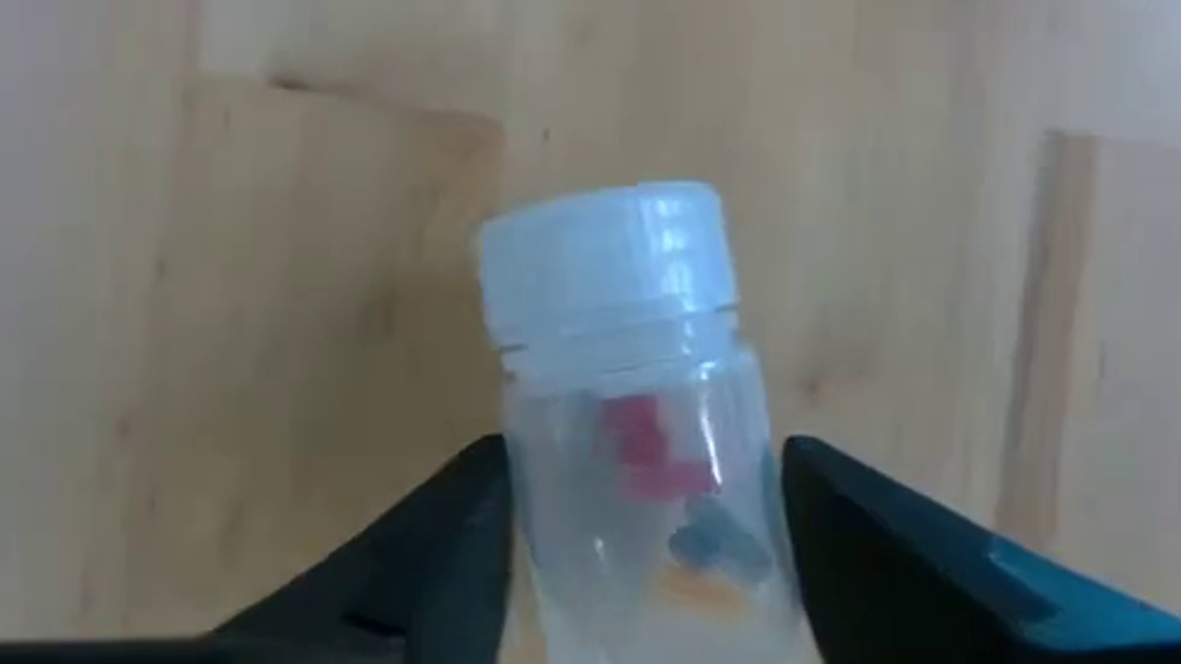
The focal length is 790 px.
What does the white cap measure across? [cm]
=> 1.7 cm
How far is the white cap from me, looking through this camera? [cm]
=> 9.5 cm
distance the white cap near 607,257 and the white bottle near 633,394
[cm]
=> 1.7 cm
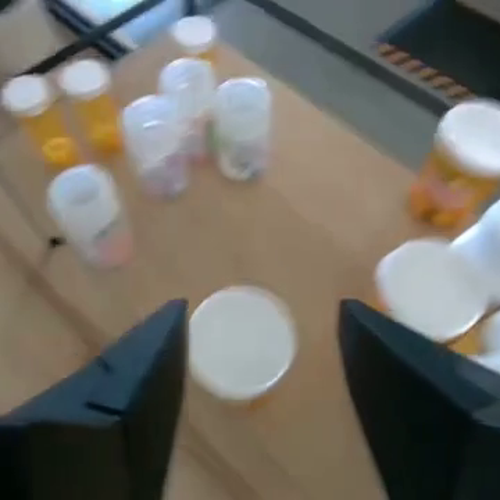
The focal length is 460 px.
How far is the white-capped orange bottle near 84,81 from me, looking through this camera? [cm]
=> 25.6 cm
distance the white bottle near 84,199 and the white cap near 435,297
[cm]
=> 17.0 cm
